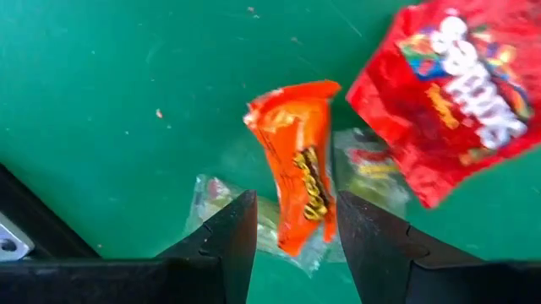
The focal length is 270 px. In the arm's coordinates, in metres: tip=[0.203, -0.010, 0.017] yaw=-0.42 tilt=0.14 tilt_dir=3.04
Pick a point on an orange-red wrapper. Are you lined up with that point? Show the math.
Orange-red wrapper: at (301, 182)
Where the gripper would land: (298, 198)
Error right in the image ≈ 0.001 m
Error up in the image ≈ 0.006 m
Image right, in the arm's axes = (cos(yaw), sin(yaw)) = (cos(-0.42), sin(-0.42)) = (0.913, -0.408)
Image up, in the arm's axes = (-sin(yaw), cos(yaw)) = (0.408, 0.913)
Move = error right × image right + error up × image up = 0.001 × (0.913, -0.408) + 0.006 × (0.408, 0.913) = (0.003, 0.005) m
Target = tip + move = (0.203, -0.010) + (0.003, 0.005) = (0.206, -0.005) m
Length of the move = √(0.003² + 0.005²) = 0.006 m
Lined up (within 0.02 m)? 0.006 < 0.02, so yes
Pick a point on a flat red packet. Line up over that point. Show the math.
Flat red packet: at (447, 100)
Where the gripper would land: (298, 198)
Error right in the image ≈ 0.052 m
Error up in the image ≈ 0.040 m
Image right, in the arm's axes = (cos(yaw), sin(yaw)) = (cos(-0.42), sin(-0.42)) = (0.913, -0.408)
Image up, in the arm's axes = (-sin(yaw), cos(yaw)) = (0.408, 0.913)
Move = error right × image right + error up × image up = 0.052 × (0.913, -0.408) + 0.040 × (0.408, 0.913) = (0.064, 0.015) m
Target = tip + move = (0.203, -0.010) + (0.064, 0.015) = (0.267, 0.005) m
Length of the move = √(0.064² + 0.015²) = 0.066 m
Lined up to begin with (within 0.02 m)? 0.066 ≥ 0.02, so no
